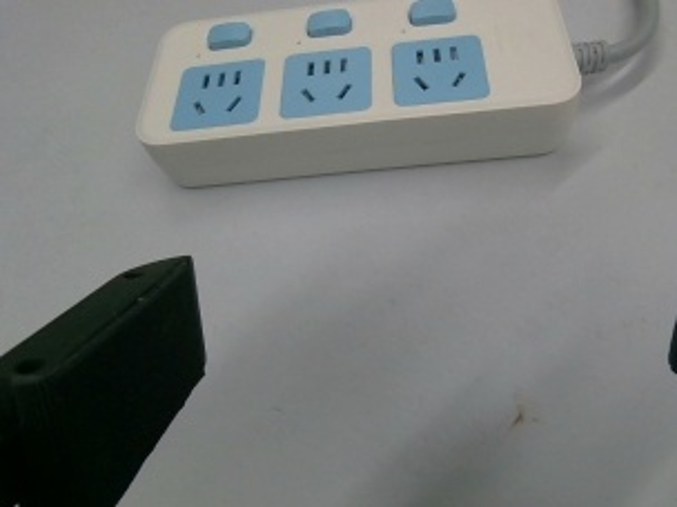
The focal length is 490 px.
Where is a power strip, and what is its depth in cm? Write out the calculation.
Location: (364, 94)
Opposite edges: (143, 107), (576, 65)
Span in the image = sqrt((576 - 143)**2 + (107 - 65)**2) = 435 px
Actual span ~ 16.2 cm
Depth = focal length * actual span / span in the image = 490 * 16.2 / 435 = 18.2 cm
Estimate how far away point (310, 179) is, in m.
0.197
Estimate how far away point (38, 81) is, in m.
0.244
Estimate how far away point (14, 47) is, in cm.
25.8
